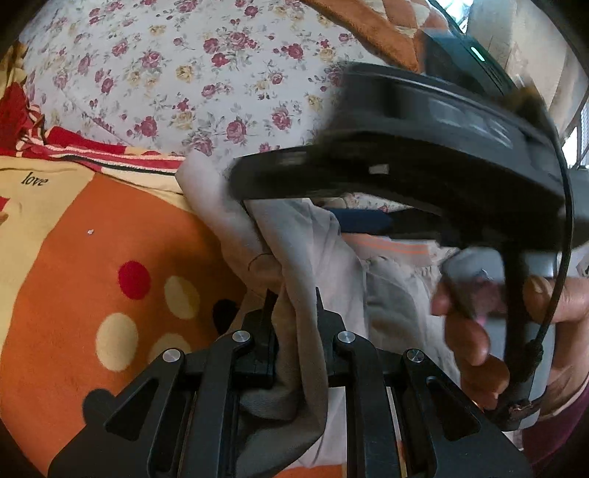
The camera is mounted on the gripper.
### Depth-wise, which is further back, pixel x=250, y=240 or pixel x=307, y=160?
pixel x=250, y=240

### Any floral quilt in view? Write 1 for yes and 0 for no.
1

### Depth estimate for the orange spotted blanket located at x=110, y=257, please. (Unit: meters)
approximately 0.136 meters

